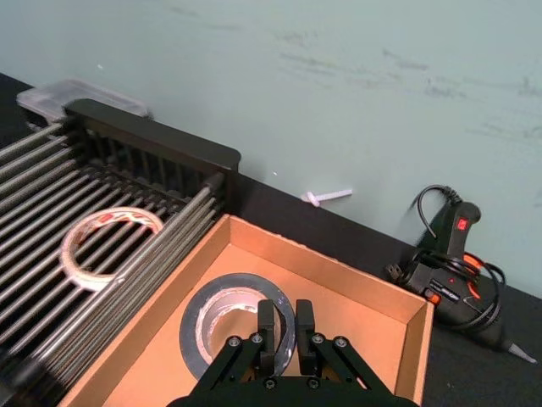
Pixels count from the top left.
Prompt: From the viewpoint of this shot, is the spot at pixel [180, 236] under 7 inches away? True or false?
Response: false

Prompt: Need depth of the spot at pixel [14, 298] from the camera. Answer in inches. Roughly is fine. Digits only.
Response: 11

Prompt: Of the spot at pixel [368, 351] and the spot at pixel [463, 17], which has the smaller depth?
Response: spot at pixel [463, 17]

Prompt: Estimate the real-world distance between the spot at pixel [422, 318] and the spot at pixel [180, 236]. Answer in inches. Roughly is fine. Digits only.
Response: 8

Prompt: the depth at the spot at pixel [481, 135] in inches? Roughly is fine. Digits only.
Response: 11

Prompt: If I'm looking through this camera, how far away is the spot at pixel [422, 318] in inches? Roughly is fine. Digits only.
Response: 11

